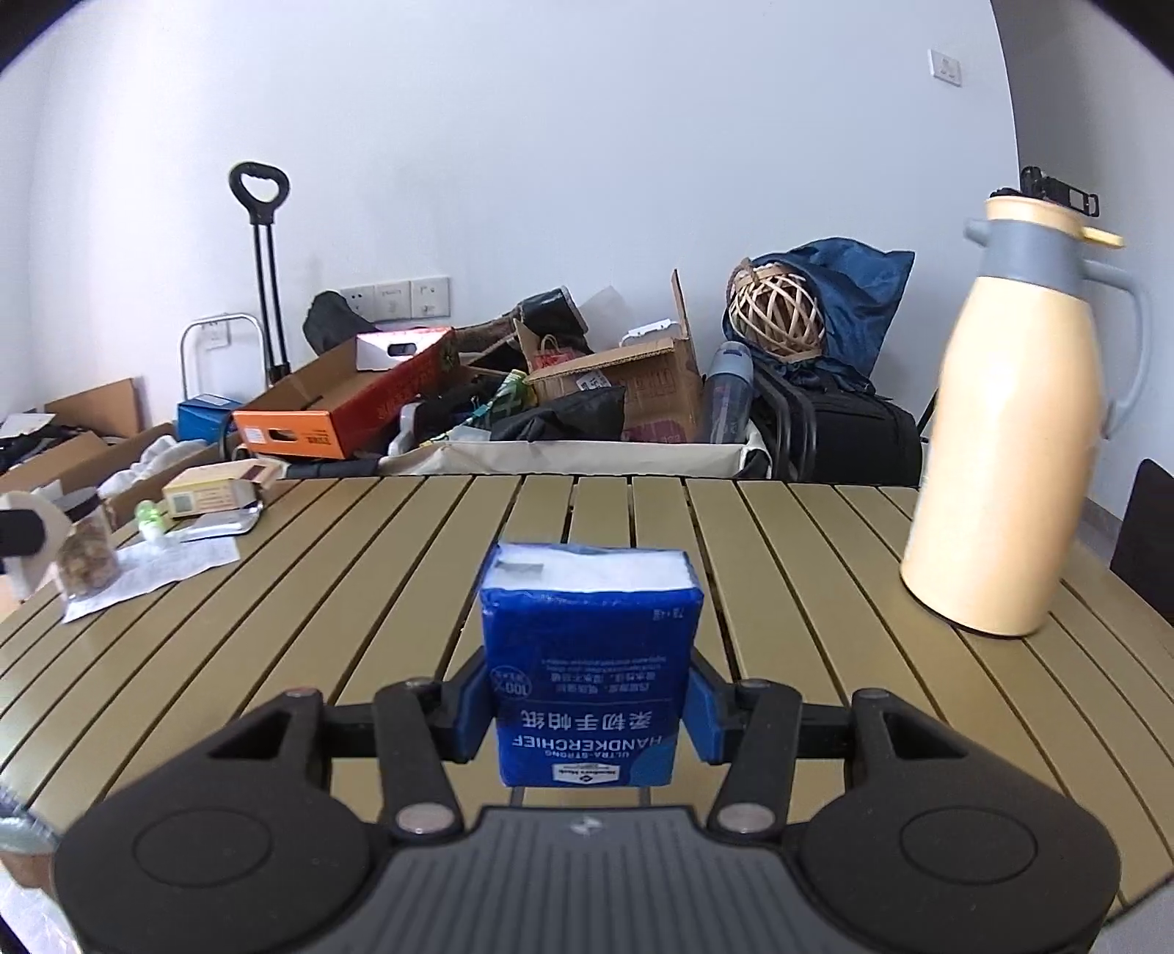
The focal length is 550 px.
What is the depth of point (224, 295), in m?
1.02
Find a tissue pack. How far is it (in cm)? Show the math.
Location: (588, 634)
Opposite edges: (487, 664), (687, 668)
Size in the image = √((687 − 487)² + (668 − 664)²) = 200 px
Physical size ≈ 4.5 cm
Distance from the camera = focal length × physical size ÷ size in the image = 550 × 4.5 ÷ 200 = 12.4 cm
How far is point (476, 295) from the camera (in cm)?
105.3
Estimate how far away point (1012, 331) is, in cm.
25.7
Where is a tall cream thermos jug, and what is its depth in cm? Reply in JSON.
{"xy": [1021, 422], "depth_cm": 26.6}
